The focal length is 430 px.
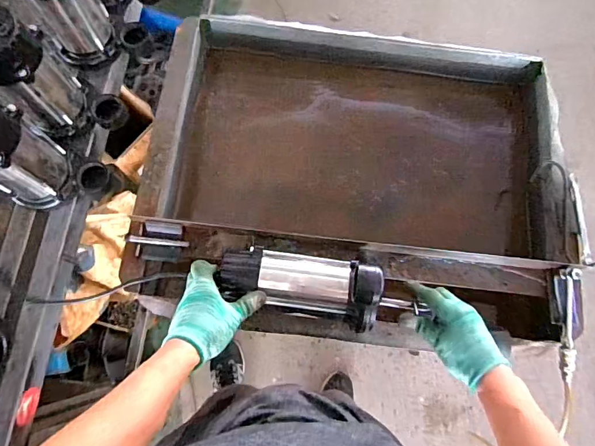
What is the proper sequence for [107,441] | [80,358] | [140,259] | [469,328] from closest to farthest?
1. [107,441]
2. [469,328]
3. [140,259]
4. [80,358]

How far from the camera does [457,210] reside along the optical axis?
0.916 meters

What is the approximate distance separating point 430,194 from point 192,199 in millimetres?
509

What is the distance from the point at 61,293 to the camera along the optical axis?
0.727 metres

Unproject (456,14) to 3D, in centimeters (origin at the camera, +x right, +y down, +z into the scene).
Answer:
(65.0, -85.8, 173.1)

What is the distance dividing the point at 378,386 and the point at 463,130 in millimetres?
887

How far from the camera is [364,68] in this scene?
875mm

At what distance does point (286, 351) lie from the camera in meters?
1.408

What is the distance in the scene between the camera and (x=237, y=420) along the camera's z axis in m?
0.504

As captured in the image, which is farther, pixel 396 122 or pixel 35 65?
pixel 396 122

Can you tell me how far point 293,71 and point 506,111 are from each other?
1.458 feet

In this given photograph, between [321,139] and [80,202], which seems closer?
[80,202]

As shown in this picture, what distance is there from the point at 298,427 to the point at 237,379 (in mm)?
939

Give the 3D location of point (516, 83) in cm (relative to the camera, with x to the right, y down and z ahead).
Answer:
(43.8, -28.0, 84.9)

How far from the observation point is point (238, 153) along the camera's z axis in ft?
3.041

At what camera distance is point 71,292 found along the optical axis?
116.3 cm

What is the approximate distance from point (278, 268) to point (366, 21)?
4.846ft

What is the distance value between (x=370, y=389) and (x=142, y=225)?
997mm

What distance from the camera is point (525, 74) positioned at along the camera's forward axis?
83.7 cm

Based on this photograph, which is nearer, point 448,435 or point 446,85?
point 446,85

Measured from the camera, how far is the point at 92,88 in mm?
784

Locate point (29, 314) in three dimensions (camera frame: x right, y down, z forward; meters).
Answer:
(-0.421, 0.142, 0.690)

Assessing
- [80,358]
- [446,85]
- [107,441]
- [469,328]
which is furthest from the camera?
[80,358]
